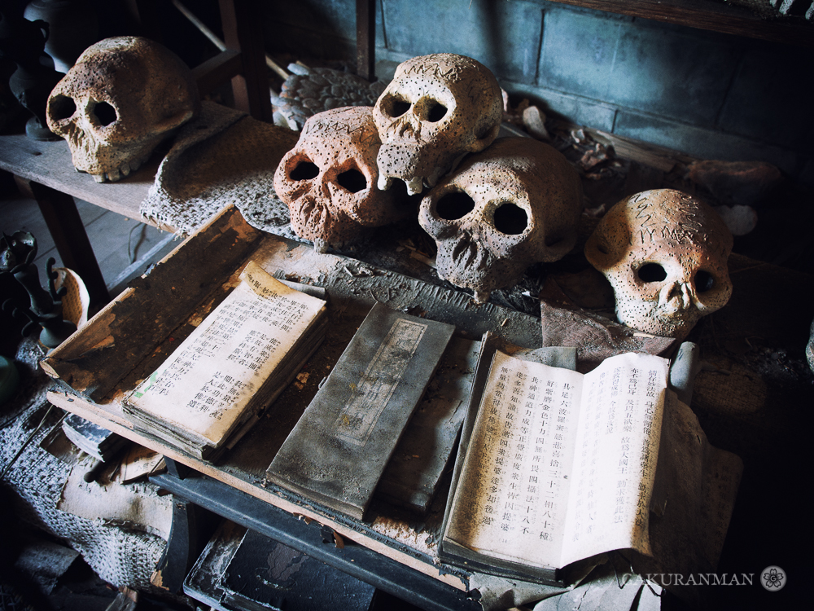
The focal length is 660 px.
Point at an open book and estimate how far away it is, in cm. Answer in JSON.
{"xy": [555, 464], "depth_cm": 69.1}
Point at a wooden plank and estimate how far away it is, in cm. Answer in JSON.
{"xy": [252, 488], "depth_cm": 76.3}
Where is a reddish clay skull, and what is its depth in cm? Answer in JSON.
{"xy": [336, 179], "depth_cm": 95.7}
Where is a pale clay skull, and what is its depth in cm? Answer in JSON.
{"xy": [503, 214], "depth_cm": 91.3}
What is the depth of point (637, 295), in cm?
83.2
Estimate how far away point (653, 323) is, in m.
0.83
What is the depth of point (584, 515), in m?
0.64
